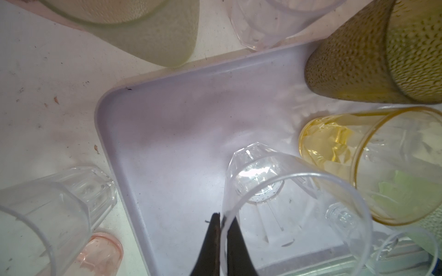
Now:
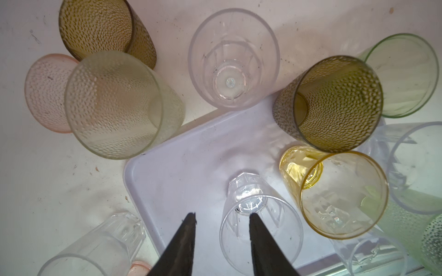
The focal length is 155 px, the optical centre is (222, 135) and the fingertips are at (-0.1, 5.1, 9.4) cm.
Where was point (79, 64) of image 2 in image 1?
out of view
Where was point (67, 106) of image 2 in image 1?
out of view
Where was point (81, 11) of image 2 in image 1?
out of view
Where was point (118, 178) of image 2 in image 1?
[87, 118]
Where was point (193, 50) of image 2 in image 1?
out of view
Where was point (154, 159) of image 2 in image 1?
[142, 101]
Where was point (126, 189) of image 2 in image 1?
[97, 136]
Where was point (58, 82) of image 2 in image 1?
out of view
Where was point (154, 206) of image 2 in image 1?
[134, 163]
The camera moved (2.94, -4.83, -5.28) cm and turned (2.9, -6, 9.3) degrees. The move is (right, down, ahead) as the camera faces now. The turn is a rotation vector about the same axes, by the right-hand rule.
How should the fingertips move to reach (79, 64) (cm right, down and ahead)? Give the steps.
Match in image 1: out of view, so can't triangulate
Depth by eye ≈ 11.7 cm
Right of the camera ≈ -10.9 cm
Down from the camera ≈ -5.0 cm
From the fingertips = (right, down, depth) - fingertips = (-10.9, -5.0, 11.7) - (-0.1, 5.1, 9.4) = (-10.8, -10.1, 2.3) cm
Would the fingertips close on that exact spot? no
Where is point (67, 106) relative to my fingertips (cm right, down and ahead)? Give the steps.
Match in image 1: out of view, so can't triangulate
Depth by eye ≈ 12.1 cm
Right of the camera ≈ -12.1 cm
Down from the camera ≈ -2.1 cm
From the fingertips = (right, down, depth) - fingertips = (-12.1, -2.1, 12.1) - (-0.1, 5.1, 9.4) = (-12.0, -7.2, 2.7) cm
Would the fingertips close on that exact spot? no
